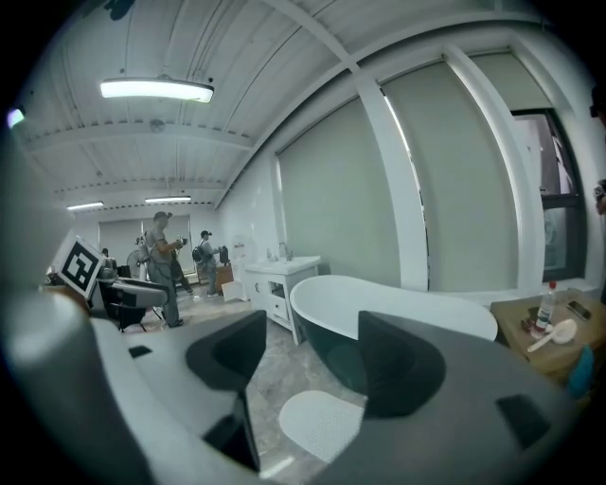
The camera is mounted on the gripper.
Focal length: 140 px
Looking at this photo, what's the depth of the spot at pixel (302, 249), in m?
1.957 m

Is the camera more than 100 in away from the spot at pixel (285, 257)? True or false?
false

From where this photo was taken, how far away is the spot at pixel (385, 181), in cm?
112.1 cm

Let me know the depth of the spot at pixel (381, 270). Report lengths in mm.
1236 mm

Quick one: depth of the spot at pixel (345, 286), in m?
1.236 m

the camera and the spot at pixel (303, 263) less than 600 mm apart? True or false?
false

